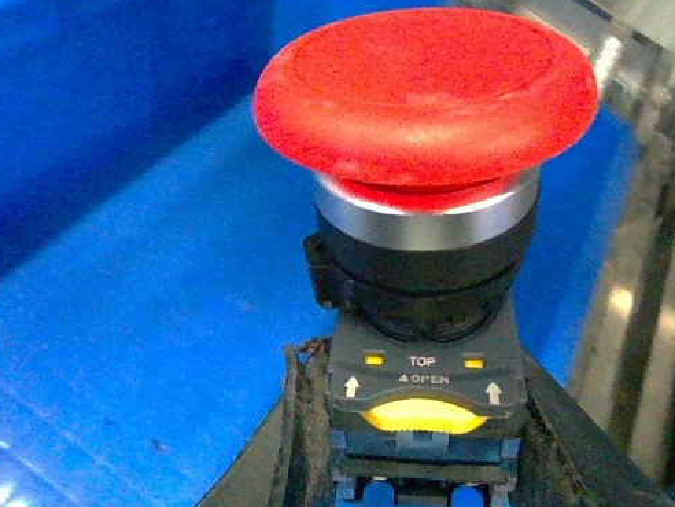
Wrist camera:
| breadth of the red button | 4.3 cm. |
